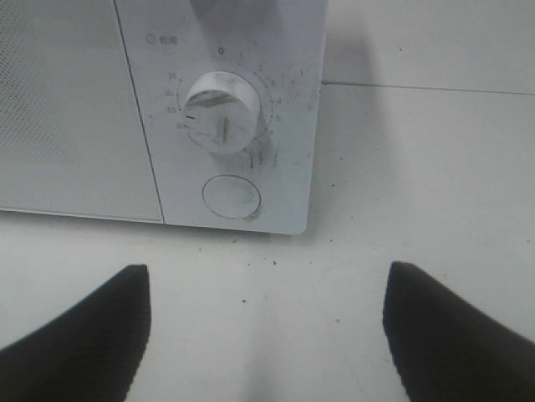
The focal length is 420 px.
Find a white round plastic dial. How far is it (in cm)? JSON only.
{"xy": [221, 105], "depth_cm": 19.3}
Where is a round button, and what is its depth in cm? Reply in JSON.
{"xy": [231, 196], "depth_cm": 25.3}
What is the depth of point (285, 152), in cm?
22.8
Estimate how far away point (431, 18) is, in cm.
64.7
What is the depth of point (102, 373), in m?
0.09
